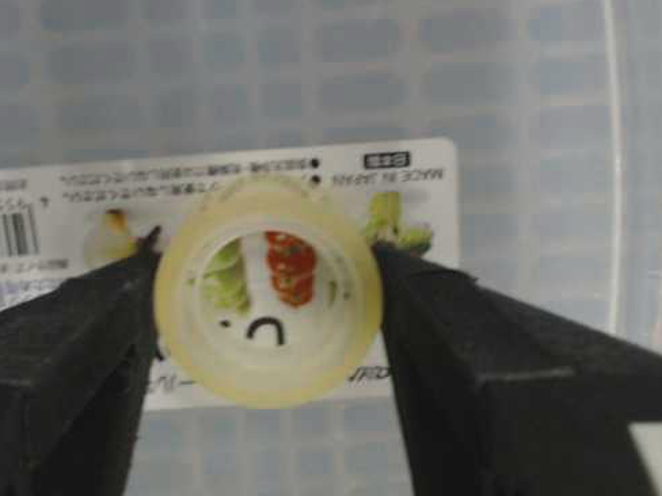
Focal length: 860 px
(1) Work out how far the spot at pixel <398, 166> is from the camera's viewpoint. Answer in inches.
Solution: Approximately 6.5 in.
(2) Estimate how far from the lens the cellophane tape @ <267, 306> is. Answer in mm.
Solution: Close to 171 mm.
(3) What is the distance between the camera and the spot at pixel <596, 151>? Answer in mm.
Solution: Maybe 167 mm.
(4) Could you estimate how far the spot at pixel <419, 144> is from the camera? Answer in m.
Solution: 0.164 m, roughly.
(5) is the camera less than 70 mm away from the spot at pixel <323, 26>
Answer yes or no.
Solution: no
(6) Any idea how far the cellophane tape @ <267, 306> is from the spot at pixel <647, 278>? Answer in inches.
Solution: 3.0 in or so.
